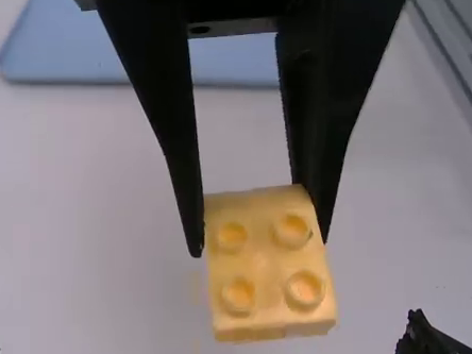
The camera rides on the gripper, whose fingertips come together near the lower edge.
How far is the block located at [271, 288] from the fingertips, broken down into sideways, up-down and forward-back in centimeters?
Right: 2.0cm, then up: 0.3cm, then forward: 1.6cm.
